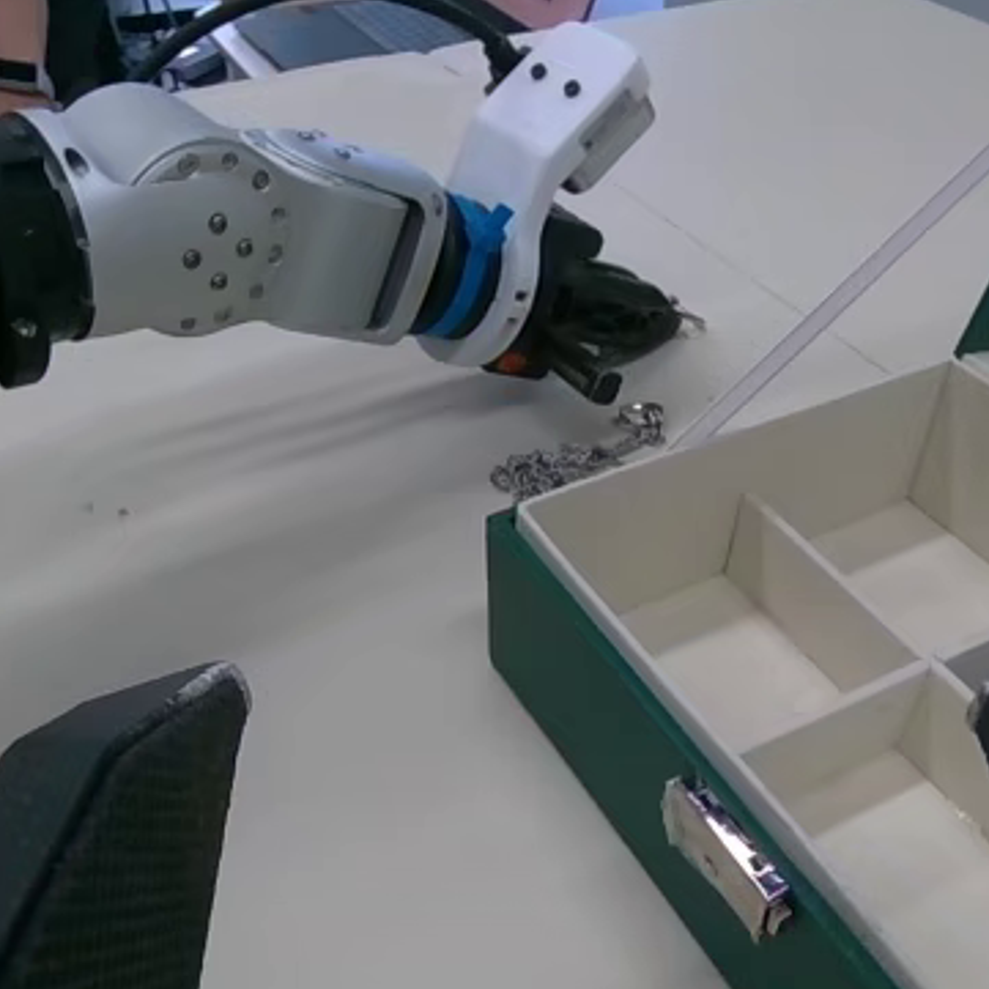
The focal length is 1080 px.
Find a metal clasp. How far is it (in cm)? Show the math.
Position in the image: (705, 831)
Edge pixels: (666, 789), (783, 922)
Size in pixels = sqrt((783 - 666)^2 + (922 - 789)^2) = 177 px
True size ≈ 3.6 cm
Depth = focal length * true size / size in pixels = 1080 * 3.6 / 177 = 22.0 cm
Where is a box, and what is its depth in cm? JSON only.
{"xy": [754, 626], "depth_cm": 33.5}
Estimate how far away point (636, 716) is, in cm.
25.0
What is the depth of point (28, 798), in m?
0.070
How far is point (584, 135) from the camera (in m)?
0.357
